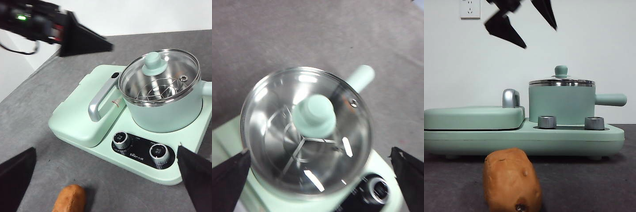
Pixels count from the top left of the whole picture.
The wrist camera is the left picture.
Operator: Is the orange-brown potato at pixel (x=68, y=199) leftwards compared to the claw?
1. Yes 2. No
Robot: 1
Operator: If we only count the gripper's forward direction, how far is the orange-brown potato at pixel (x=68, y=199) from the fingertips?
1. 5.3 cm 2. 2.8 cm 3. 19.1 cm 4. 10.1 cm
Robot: 3
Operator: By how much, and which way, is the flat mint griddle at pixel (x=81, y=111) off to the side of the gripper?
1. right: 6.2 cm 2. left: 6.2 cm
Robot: 2
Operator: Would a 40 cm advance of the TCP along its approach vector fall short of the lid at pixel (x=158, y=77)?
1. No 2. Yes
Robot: 1
